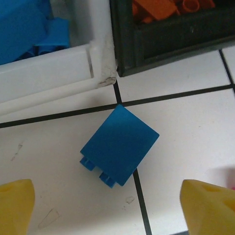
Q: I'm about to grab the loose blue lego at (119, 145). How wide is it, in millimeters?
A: about 32 millimeters
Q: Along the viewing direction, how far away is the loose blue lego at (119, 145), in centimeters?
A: about 11.5 centimeters
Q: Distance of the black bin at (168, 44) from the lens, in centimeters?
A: about 12.0 centimeters
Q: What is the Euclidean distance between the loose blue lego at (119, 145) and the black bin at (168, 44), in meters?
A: about 0.070 meters
